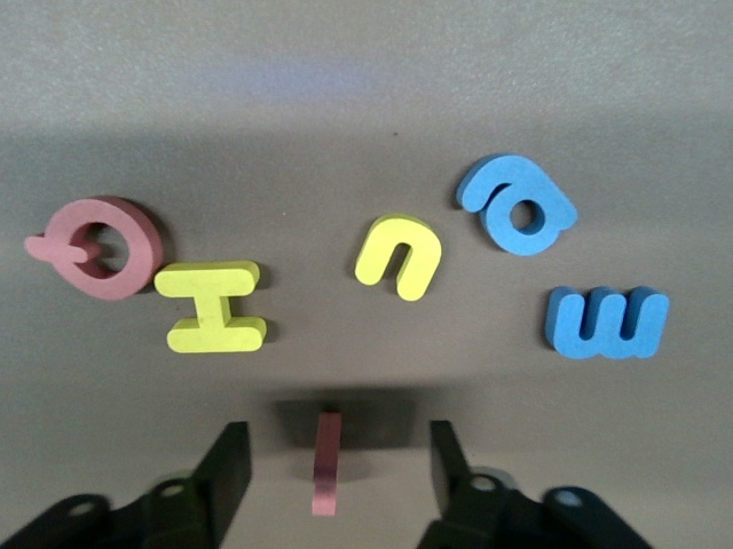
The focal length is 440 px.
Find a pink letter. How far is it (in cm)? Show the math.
Position in the image: (325, 461)
Opposite edges: (323, 514), (329, 411)
Size in the image = √((329 - 323)² + (514 - 411)²) = 103 px
Real size ≈ 3.5 cm
Distance from the camera = focal length · real size / size in the image = 440 · 3.5 / 103 = 15.0 cm
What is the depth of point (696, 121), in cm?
13.1
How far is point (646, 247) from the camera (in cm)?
14.4
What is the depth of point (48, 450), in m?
0.17
